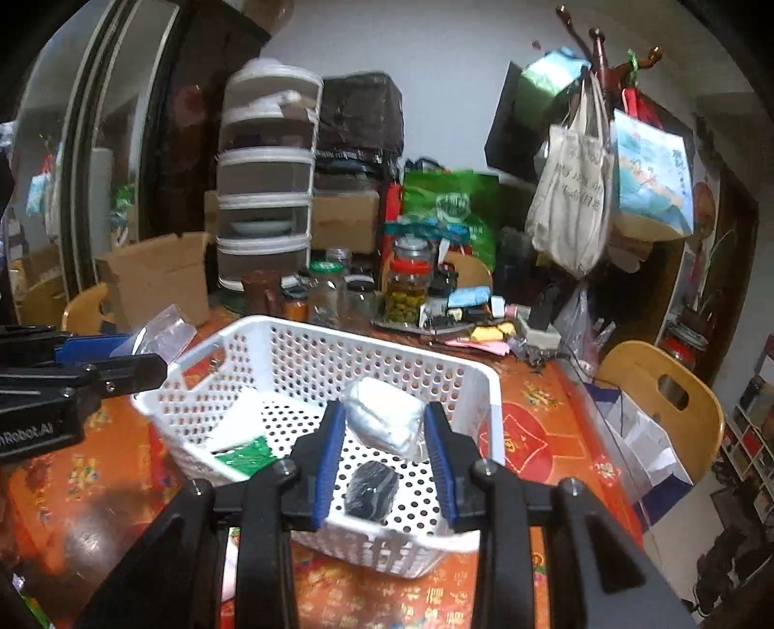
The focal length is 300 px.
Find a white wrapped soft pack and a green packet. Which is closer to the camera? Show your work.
White wrapped soft pack: at (384, 418), depth: about 12.2 cm
Green packet: at (244, 457), depth: about 28.5 cm
Comparison: 12.2 < 28.5
Answer: white wrapped soft pack
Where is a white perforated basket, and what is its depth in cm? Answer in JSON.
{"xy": [309, 334], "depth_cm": 35.1}
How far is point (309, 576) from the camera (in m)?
0.191
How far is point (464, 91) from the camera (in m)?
1.041
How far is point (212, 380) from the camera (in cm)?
30.0
